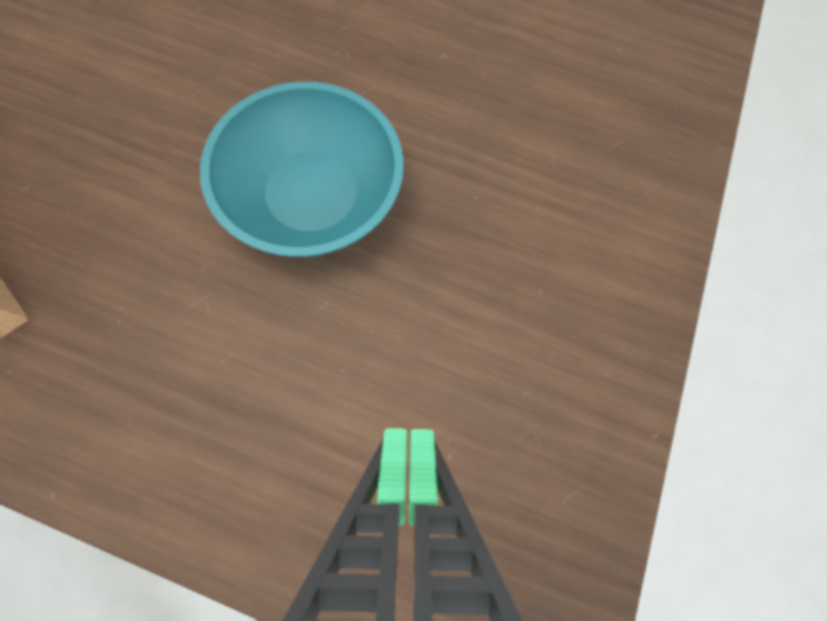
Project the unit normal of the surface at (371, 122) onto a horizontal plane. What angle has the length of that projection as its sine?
About 63°
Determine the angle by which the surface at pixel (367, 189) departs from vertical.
About 50°
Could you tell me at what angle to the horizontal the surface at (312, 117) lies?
About 47°
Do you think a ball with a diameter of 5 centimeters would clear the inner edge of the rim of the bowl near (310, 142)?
Yes
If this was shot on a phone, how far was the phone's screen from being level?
About 17°
